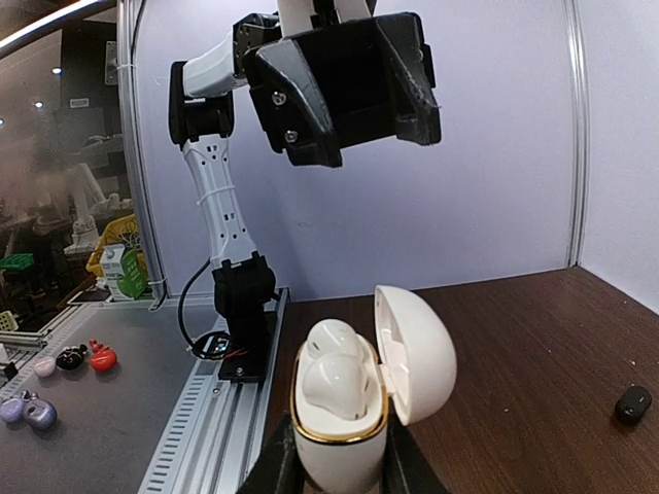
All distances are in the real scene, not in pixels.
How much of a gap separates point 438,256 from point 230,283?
0.464 meters

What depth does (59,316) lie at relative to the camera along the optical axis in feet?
2.155

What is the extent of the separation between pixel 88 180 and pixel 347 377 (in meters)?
1.375

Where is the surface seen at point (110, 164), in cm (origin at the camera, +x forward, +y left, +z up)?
(106.0, 80.7, 29.1)

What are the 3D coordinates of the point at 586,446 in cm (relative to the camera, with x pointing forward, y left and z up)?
(26.7, -27.5, -22.0)

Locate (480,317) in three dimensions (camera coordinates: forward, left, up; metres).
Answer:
(0.567, -0.255, -0.127)

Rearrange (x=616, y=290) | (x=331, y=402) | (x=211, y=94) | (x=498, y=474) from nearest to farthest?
(x=331, y=402) < (x=498, y=474) < (x=211, y=94) < (x=616, y=290)

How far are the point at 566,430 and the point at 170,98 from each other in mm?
672

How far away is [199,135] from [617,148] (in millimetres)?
817

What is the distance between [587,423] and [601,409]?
3.5 cm

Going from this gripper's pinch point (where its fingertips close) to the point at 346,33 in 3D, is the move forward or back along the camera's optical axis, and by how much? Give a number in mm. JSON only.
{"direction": "forward", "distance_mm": 60}

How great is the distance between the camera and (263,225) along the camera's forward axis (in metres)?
0.703

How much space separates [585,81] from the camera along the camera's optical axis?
616 mm

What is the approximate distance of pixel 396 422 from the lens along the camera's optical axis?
3.26 inches

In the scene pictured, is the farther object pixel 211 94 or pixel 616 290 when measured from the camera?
pixel 616 290

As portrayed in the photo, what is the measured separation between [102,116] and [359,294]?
0.752 metres

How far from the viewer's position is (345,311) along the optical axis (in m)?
0.641

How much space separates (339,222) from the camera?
71.0cm

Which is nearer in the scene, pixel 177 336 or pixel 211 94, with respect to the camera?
pixel 211 94

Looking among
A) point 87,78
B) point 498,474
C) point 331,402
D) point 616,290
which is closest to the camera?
point 331,402

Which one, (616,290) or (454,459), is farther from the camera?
(616,290)

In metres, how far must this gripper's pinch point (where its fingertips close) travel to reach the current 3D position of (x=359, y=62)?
0.167

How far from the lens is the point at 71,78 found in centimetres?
59.0

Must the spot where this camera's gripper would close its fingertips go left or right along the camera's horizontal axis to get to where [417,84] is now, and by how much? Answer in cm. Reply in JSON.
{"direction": "right", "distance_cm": 3.0}

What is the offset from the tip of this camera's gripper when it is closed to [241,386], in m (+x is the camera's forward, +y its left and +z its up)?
(0.353, 0.130, -0.141)

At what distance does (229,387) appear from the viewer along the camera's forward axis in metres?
0.443

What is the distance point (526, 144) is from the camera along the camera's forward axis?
681 millimetres
